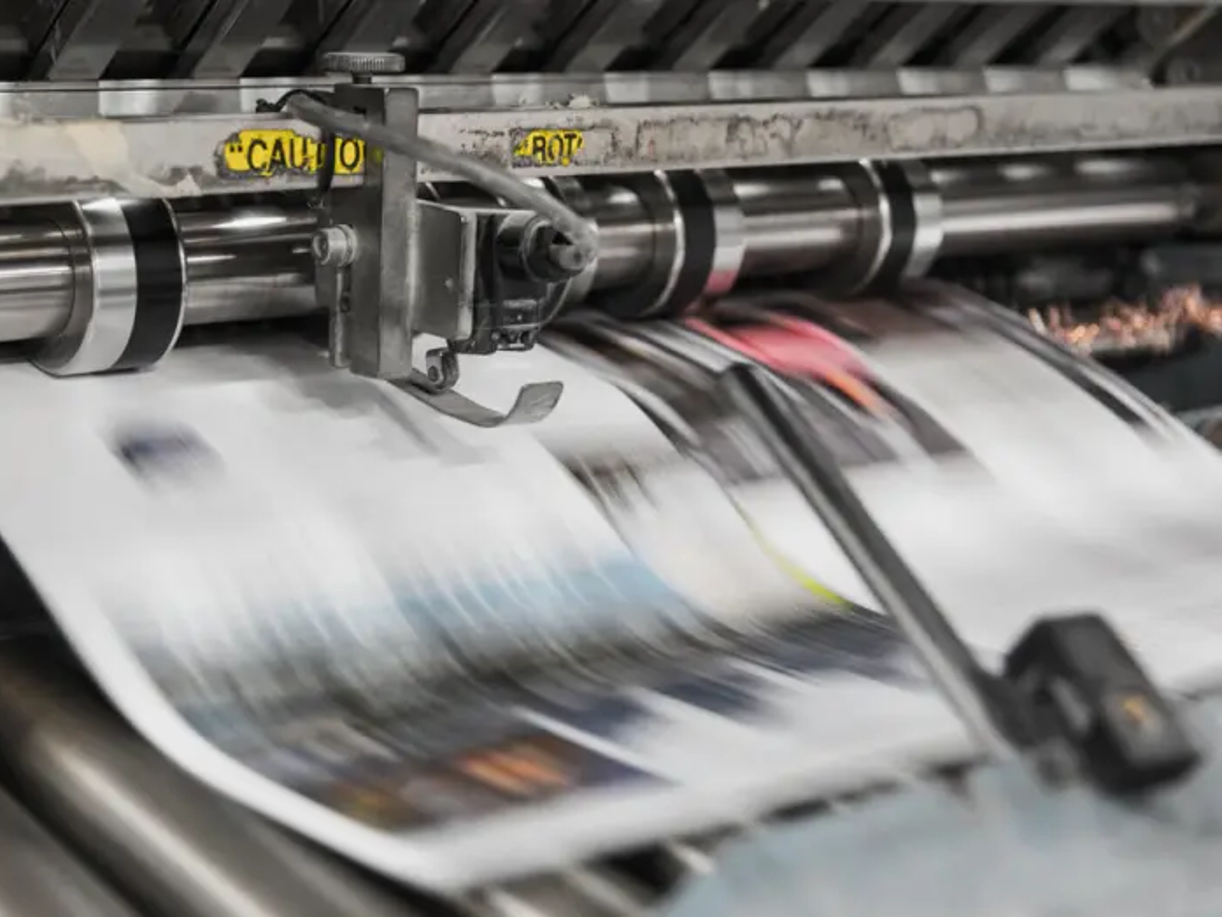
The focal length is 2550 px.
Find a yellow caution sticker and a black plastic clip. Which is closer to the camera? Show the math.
Yellow caution sticker: at (284, 155), depth ≈ 114.0 cm
Black plastic clip: at (1100, 703), depth ≈ 87.3 cm
Compare the depths: 87.3 < 114.0
Closer to the camera: black plastic clip
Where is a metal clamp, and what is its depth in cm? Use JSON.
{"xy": [463, 265], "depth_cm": 110.0}
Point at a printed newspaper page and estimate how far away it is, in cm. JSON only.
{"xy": [423, 605], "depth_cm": 106.6}
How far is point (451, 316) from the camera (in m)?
1.110
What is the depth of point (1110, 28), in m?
1.467
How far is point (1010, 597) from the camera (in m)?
1.149
